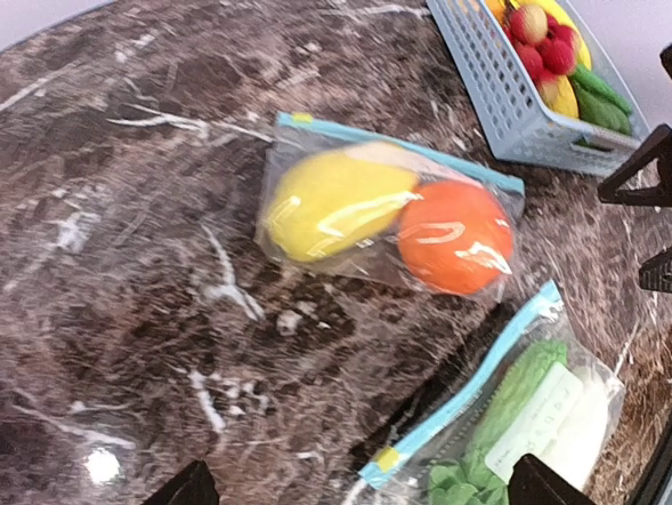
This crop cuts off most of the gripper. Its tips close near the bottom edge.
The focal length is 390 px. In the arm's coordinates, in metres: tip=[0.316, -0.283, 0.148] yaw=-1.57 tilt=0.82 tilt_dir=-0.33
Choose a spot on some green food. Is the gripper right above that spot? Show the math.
Green food: pixel (468, 496)
Where the gripper would land: (288, 444)
Offset right in the picture ≈ 0.101 m
Offset up in the picture ≈ -0.036 m
Picture right, in the arm's axes = (cos(yaw), sin(yaw)) = (cos(-1.57), sin(-1.57)) = (0.001, -1.000)
Picture up, in the arm's axes = (-sin(yaw), cos(yaw)) = (1.000, 0.001)
Move = offset right · picture right + offset up · picture up = 0.101 · (0.001, -1.000) + (-0.036) · (1.000, 0.001) = (-0.036, -0.101) m
Goal = tip + move = (0.316, -0.283) + (-0.036, -0.101) = (0.280, -0.384) m
Distance to move = √((-0.036)² + (-0.101)²) = 0.107 m
Lined up (within 0.02 m)? 0.107 ≥ 0.02, so no
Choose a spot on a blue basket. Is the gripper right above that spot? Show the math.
Blue basket: pixel (526, 134)
Where the gripper would land: (288, 444)
Offset right in the picture ≈ 0.180 m
Offset up in the picture ≈ 0.231 m
Picture right, in the arm's axes = (cos(yaw), sin(yaw)) = (cos(-1.57), sin(-1.57)) = (0.001, -1.000)
Picture up, in the arm's axes = (-sin(yaw), cos(yaw)) = (1.000, 0.001)
Move = offset right · picture right + offset up · picture up = 0.180 · (0.001, -1.000) + 0.231 · (1.000, 0.001) = (0.231, -0.180) m
Goal = tip + move = (0.316, -0.283) + (0.231, -0.180) = (0.547, -0.463) m
Distance to move = √(0.231² + (-0.180)²) = 0.293 m
Lined up (within 0.02 m)? 0.293 ≥ 0.02, so no
